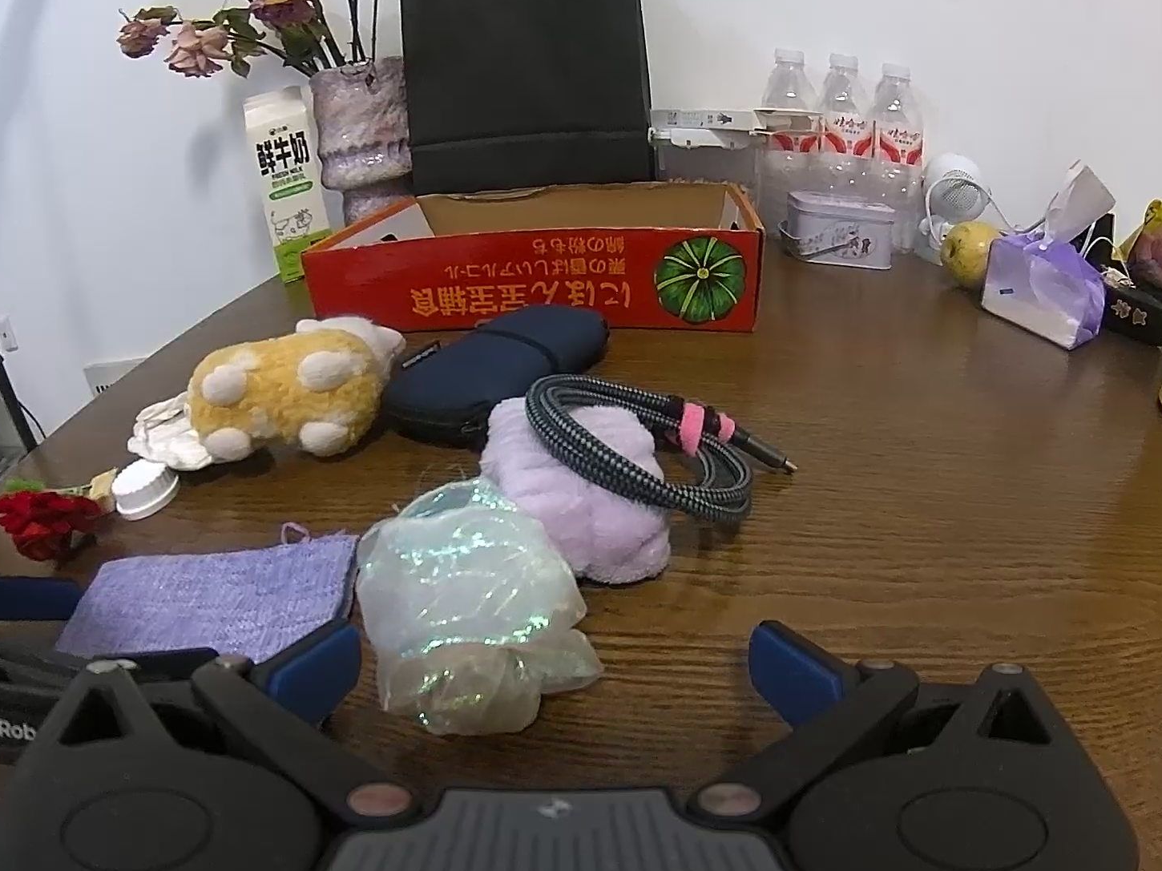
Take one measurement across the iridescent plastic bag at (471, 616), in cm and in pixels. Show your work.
Real span ≈ 6.8 cm
Edge pixels: (436, 490), (504, 731)
Apparent span = sqrt((504 - 436)^2 + (731 - 490)^2) = 250 px
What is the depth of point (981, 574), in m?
0.18
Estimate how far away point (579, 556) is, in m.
0.19
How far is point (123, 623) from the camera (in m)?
0.19
